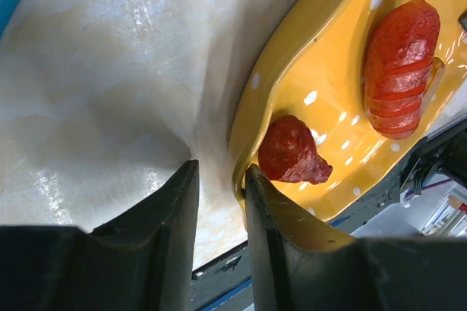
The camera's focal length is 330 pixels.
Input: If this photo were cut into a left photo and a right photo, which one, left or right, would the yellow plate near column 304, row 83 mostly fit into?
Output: Right.
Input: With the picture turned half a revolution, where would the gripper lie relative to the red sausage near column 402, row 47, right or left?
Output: Right.
